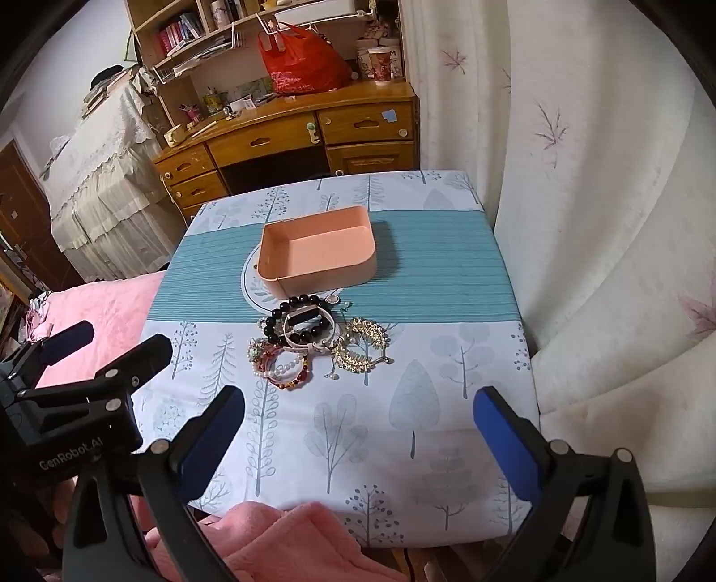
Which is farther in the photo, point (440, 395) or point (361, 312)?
point (361, 312)

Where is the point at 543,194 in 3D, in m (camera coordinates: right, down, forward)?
(0.194, -0.121, 0.223)

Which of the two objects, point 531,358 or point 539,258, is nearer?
point 539,258

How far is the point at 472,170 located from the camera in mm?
500

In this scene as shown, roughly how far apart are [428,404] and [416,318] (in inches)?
4.57

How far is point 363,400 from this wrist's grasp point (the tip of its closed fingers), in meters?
0.20

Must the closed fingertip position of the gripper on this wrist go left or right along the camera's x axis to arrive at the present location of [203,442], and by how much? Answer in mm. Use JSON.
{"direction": "left", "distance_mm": 52}

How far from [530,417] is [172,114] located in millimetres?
1726

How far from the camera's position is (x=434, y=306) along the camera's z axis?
0.36 m

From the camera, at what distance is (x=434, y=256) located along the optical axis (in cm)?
40.6

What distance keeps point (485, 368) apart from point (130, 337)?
0.86 m

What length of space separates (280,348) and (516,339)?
315 millimetres

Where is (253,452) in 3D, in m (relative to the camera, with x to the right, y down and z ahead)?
(-0.133, 0.180, 0.291)

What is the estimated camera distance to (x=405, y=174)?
1.755 feet

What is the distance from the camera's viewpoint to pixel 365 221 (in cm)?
44.4

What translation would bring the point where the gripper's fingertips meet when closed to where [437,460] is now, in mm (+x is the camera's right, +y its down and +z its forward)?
(86, 132, 132)

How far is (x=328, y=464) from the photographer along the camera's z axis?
27.6 cm

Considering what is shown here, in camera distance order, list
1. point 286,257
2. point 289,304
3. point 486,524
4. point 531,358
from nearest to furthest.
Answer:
point 486,524 < point 531,358 < point 289,304 < point 286,257

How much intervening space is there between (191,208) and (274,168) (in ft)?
1.60

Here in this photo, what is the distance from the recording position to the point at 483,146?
0.38 m

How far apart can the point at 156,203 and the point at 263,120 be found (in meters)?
0.76

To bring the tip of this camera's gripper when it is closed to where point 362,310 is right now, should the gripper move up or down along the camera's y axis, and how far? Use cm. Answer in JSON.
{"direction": "up", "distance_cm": 3.4}

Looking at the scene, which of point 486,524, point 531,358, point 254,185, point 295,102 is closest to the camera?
point 486,524

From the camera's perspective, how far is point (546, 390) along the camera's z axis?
0.836 feet

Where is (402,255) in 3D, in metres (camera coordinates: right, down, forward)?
(0.068, -0.081, 0.415)

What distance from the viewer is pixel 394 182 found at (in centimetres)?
52.1
